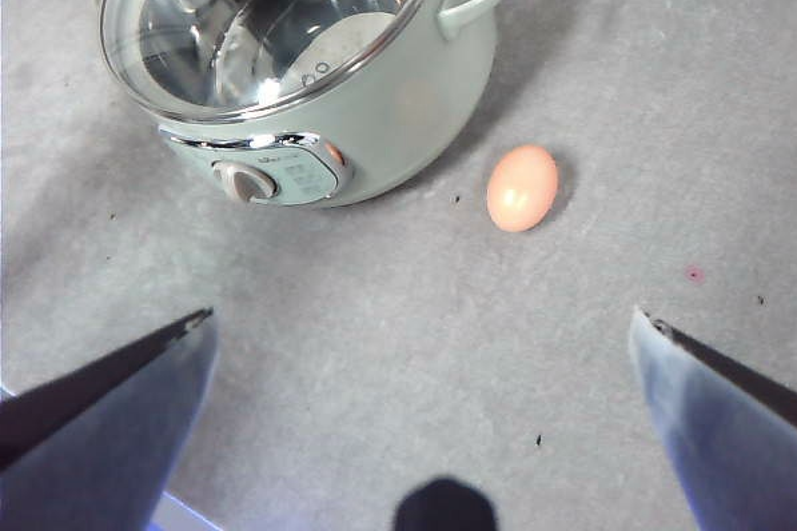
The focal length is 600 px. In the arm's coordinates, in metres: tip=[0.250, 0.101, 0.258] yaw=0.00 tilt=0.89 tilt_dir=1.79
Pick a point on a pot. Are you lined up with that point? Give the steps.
Pot: at (387, 92)
Where the gripper would land if lowered straight down: (546, 451)
Offset right in the image: about -0.063 m
Offset up in the image: about 0.178 m
Image right, in the arm's axes = (cos(yaw), sin(yaw)) = (cos(0.00), sin(0.00)) = (1.000, 0.000)
Image up, in the arm's axes = (-sin(yaw), cos(yaw)) = (0.000, 1.000)
Move = offset right * image right + offset up * image up = -0.063 * (1.000, 0.000) + 0.178 * (0.000, 1.000) = (-0.063, 0.178) m
New position = tip + move = (0.250, 0.101) + (-0.063, 0.178) = (0.187, 0.279) m
Distance to move = sqrt((-0.063)^2 + 0.178^2) = 0.189 m
Lined up (within 0.02 m)? 0.189 >= 0.02, so no
